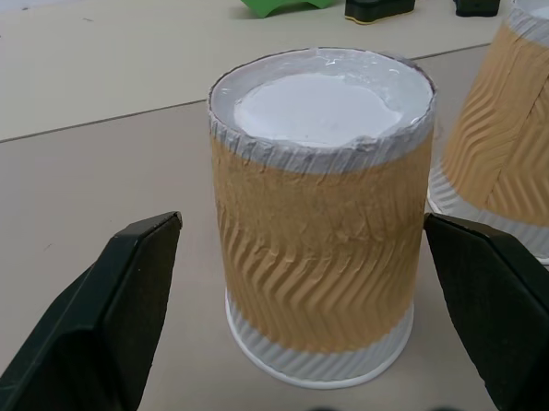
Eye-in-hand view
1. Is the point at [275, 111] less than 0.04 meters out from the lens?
No
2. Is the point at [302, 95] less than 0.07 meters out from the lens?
No
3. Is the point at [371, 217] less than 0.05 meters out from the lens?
No
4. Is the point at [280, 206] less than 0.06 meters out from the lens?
No
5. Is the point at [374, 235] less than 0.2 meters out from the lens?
Yes
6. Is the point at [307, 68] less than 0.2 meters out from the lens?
Yes
